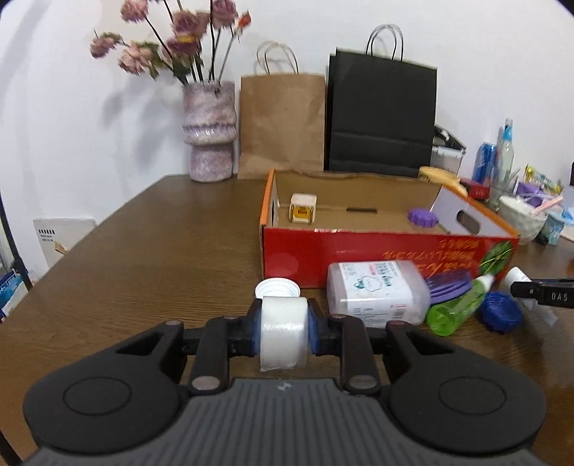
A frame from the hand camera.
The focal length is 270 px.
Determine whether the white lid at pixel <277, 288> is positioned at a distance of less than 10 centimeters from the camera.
no

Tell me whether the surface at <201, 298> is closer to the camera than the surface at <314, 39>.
yes

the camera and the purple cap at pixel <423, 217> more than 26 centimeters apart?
yes

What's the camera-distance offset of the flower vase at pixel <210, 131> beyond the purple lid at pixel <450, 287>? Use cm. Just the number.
33.3

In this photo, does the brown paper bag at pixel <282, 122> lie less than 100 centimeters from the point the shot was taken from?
yes

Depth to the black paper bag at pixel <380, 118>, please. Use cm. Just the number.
53.1

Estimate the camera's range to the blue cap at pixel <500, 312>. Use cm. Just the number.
20.2

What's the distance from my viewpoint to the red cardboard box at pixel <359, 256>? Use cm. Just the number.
25.1

